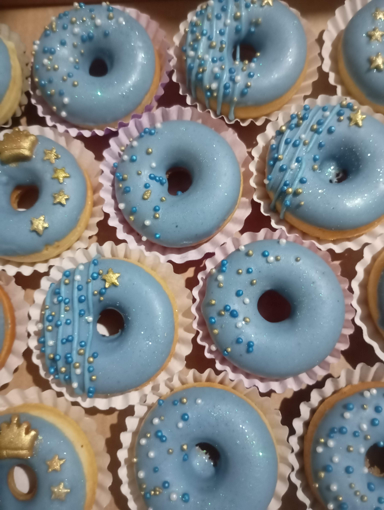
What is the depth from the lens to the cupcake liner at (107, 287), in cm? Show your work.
Opposite edges: (27, 329), (195, 329)
Actual size across the view: about 8.8 cm
Apparent size = 195 - 27 = 168 px
Focal length: about 410 px
Depth = focal length * actual size / apparent size = 410 * 8.8 / 168 = 21.5 cm
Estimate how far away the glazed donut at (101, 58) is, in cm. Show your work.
Opposite edges: (93, 4), (93, 126)
Actual size across the view: about 7.0 cm
Apparent size = 126 - 4 = 122 px
Depth = focal length * actual size / apparent size = 410 * 7.0 / 122 = 23.5 cm
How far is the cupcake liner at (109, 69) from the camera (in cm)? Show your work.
Opposite edges: (32, 67), (170, 67)
Actual size across the view: about 8.1 cm
Apparent size = 170 - 32 = 138 px
Depth = focal length * actual size / apparent size = 410 * 8.1 / 138 = 24.1 cm
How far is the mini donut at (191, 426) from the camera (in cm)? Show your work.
Opposite edges: (135, 449), (276, 450)
Actual size across the view: about 7.0 cm
Apparent size = sqrt((276 - 135)^2 + (450 - 449)^2) = 141 px
Depth = focal length * actual size / apparent size = 410 * 7.0 / 141 = 20.4 cm
